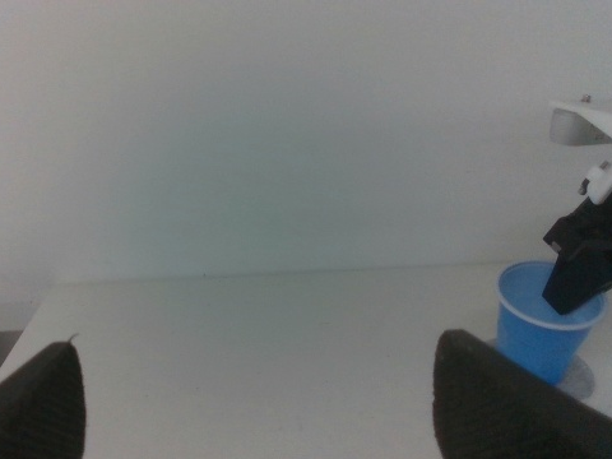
**Question:** The cup at (x=542, y=335) — left of the gripper or not? Write 1 for yes and 0 for no.
**Answer:** 0

**Question:** How far should I advance the hand so its fingertips are level with the cup at (x=542, y=335)? Answer in centimetres. Tell me briefly.
**Answer:** About 24.5 centimetres.

